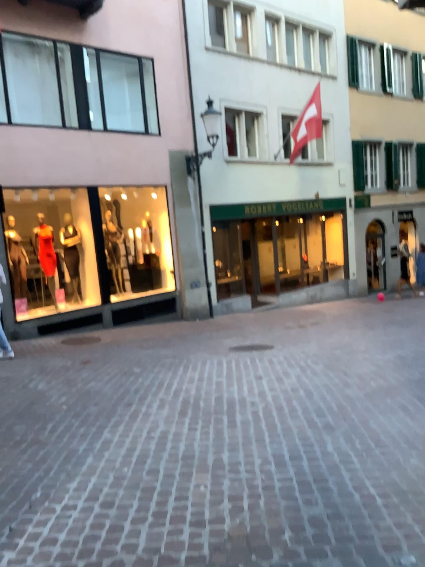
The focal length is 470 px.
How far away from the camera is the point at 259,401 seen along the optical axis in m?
4.30

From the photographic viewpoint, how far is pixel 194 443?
3451 mm

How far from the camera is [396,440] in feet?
11.1

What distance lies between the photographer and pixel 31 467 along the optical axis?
3201 mm

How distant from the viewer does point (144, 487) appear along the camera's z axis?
285 cm

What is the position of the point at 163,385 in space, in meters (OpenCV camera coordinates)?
(-0.49, 1.10, 4.83)

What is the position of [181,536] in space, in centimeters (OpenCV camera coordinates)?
(-15, 129, 236)

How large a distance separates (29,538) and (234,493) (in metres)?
1.11

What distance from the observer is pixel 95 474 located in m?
3.05

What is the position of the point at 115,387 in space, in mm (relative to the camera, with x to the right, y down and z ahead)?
(-978, 1118, 4797)

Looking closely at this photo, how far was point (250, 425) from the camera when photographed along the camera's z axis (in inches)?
147

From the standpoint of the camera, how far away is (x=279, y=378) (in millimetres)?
4891

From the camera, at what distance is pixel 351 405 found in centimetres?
410

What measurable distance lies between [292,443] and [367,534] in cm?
109
